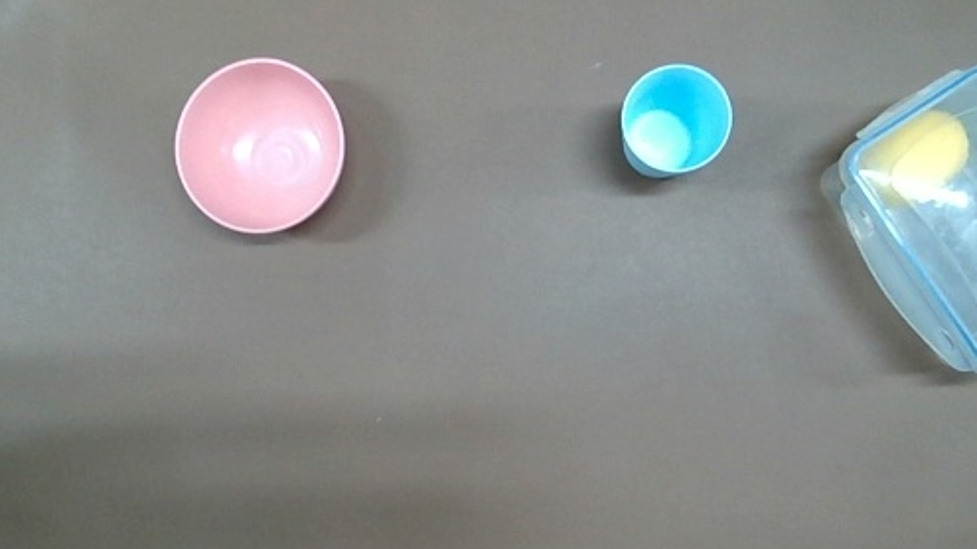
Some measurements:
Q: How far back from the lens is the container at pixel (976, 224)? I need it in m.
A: The camera is 0.532m from the container at pixel (976, 224).
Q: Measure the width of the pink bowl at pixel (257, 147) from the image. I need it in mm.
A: Around 133mm across.
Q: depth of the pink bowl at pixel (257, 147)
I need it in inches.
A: 24.5in.
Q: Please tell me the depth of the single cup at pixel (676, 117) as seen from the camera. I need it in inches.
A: The camera is 23.8in from the single cup at pixel (676, 117).
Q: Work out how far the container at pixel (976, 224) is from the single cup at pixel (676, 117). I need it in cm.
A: I'd say 22.6cm.
